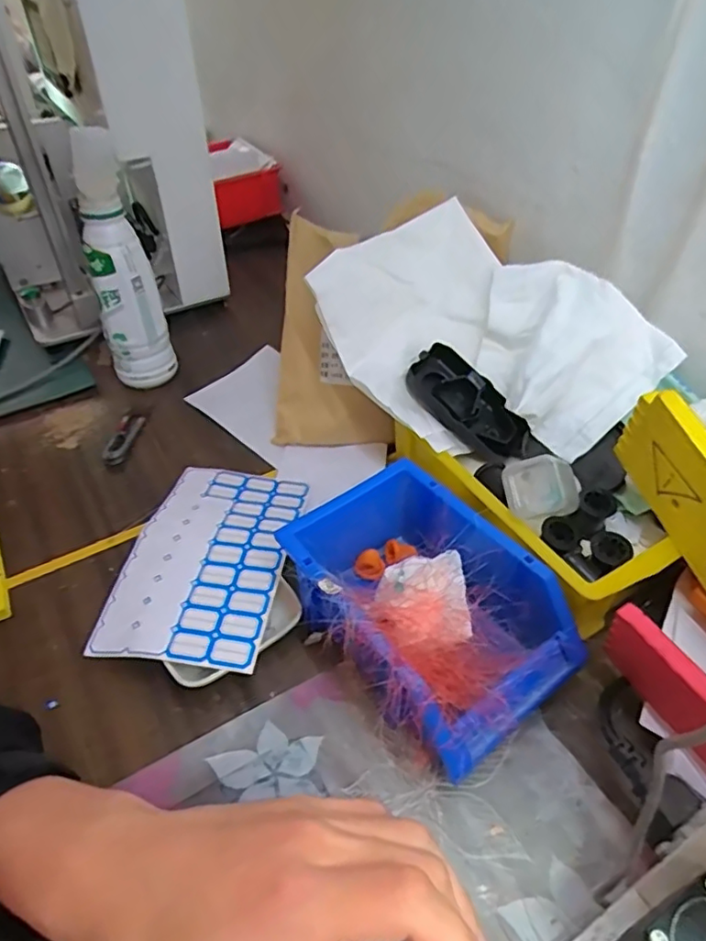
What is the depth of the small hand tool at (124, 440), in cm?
59.1
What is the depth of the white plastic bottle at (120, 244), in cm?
59.2
